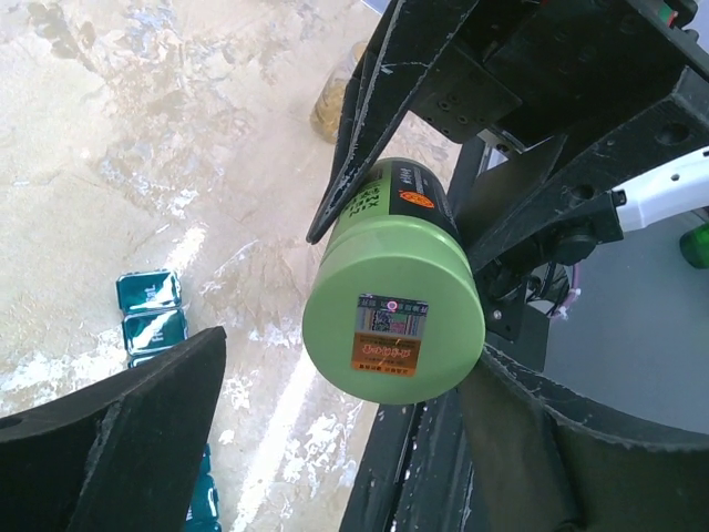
Q: In a camera frame with z pointing forward, is the z-offset from the small tan bottle at pixel (326, 113) to the green plastic bottle at pixel (394, 321) positive or negative?
1: negative
2: positive
A: 1: negative
Q: Suppose the small tan bottle at pixel (326, 113) and the green plastic bottle at pixel (394, 321) were aligned directly in front of the lens, one behind the other. Which would hide the other, the small tan bottle at pixel (326, 113) or the green plastic bottle at pixel (394, 321)?
1: the small tan bottle
2: the green plastic bottle
A: 2: the green plastic bottle
